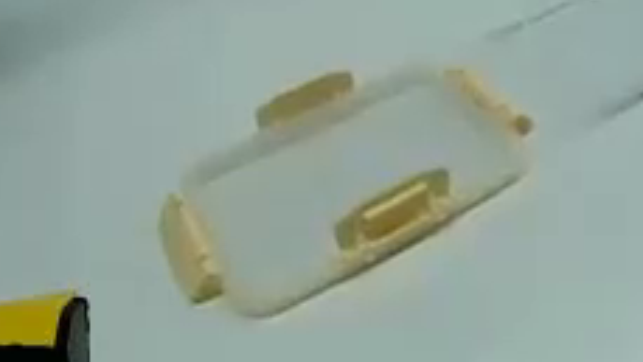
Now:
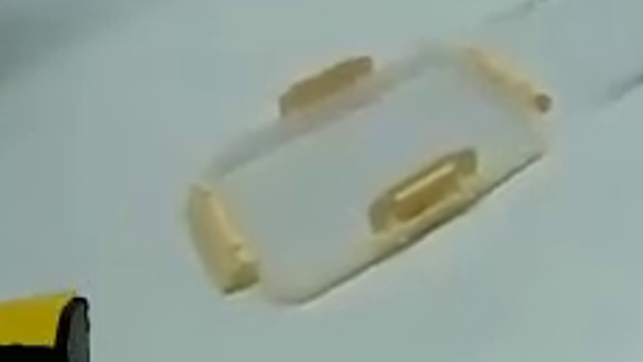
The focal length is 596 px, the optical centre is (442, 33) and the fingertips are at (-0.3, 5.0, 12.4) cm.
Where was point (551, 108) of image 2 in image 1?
[531, 131]
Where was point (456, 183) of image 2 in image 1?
[427, 204]
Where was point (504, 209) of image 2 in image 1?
[479, 229]
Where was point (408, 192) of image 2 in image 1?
[378, 210]
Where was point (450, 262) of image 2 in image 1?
[424, 280]
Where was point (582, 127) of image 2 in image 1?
[566, 150]
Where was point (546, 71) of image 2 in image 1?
[526, 94]
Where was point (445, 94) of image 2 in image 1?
[424, 112]
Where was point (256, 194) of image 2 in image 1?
[225, 206]
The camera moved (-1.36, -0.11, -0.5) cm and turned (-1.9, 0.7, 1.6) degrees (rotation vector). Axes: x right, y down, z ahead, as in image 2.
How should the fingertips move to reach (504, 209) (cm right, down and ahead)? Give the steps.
In image 1: (479, 229)
Lens distortion: small
With the camera's turn undone = (479, 229) rotated by (1.9, -0.7, -1.6) degrees = (476, 206)
Shift in x = 476 − 504 = -28 px
Pixels from centre = 476 − 442 = 34 px
Depth = (focal length × move right − pixels from centre × move ahead) ÷ shift = (596 × (-1.36) − 34 × (-0.5)) ÷ (-28) = (-810.56 − (-17)) ÷ (-28) = -793.56 ÷ (-28) = 28.3 cm
Right of the camera ≈ 3.0 cm
Down from the camera ≈ 8.6 cm
From the fingertips = (right, down, depth) − fingertips = (3.0, 8.6, 28.3) − (-0.3, 5.0, 12.4) = (3.3, 3.6, 15.9) cm
Is that point where the fingertips would close? no
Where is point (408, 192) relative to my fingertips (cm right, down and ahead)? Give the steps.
In image 1: (378, 210)
Lens distortion: small
With the camera's turn undone = (378, 210) rotated by (1.9, -0.7, -1.6) degrees = (376, 191)
Shift in x = 376 − 408 = -32 px
Pixels from centre = 376 − 442 = -66 px
Depth = (focal length × move right − pixels from centre × move ahead) ÷ shift = (596 × (-1.36) − (-66) × (-0.5)) ÷ (-32) = (-810.56 − 33) ÷ (-32) = -843.56 ÷ (-32) = 26.4 cm
Right of the camera ≈ -1.5 cm
Down from the camera ≈ 7.2 cm
From the fingertips = (right, down, depth) − fingertips = (-1.5, 7.2, 26.4) − (-0.3, 5.0, 12.4) = (-1.2, 2.2, 14.0) cm
Is that point where the fingertips would close? no
